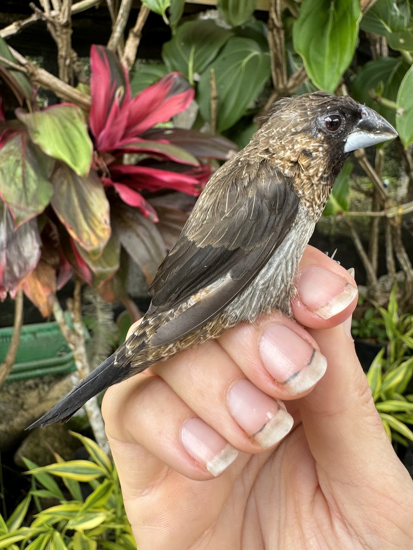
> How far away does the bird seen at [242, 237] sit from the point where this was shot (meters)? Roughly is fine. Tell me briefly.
The bird seen at [242, 237] sits 0.15 meters from the camera.
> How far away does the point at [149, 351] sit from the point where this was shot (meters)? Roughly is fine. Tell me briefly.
The point at [149, 351] sits 0.15 meters from the camera.
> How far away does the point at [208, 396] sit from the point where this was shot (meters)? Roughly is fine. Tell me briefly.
The point at [208, 396] sits 0.16 meters from the camera.
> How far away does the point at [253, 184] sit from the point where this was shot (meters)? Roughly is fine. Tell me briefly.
The point at [253, 184] sits 0.15 meters from the camera.
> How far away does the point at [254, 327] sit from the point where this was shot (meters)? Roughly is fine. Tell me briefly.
The point at [254, 327] sits 0.16 meters from the camera.
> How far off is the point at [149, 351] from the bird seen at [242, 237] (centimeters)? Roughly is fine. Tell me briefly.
The estimated distance from the point at [149, 351] to the bird seen at [242, 237] is 3 centimeters.
